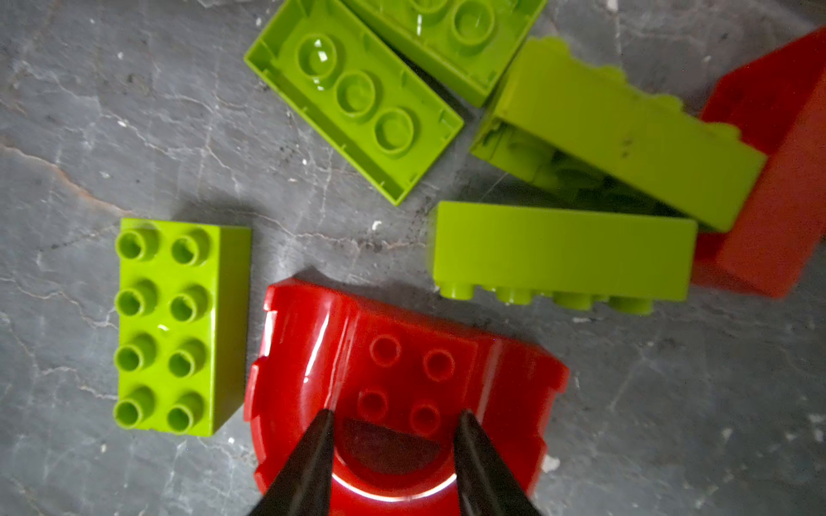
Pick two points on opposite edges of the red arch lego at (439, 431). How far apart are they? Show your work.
Actual size ≈ 9.4 cm
Opposite edges: (248, 378), (543, 460)
Size in pixels = √((543 − 248)² + (460 − 378)²) = 306 px
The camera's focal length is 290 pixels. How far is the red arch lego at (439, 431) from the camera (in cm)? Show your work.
Distance = focal length × actual size / size in pixels = 290 × 9.4 / 306 = 8.9 cm
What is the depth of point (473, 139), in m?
0.100
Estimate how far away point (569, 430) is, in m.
0.108
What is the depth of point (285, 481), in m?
0.063
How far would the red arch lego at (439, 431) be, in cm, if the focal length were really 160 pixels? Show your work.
Distance = focal length × actual size / size in pixels = 160 × 9.4 / 306 = 4.9 cm
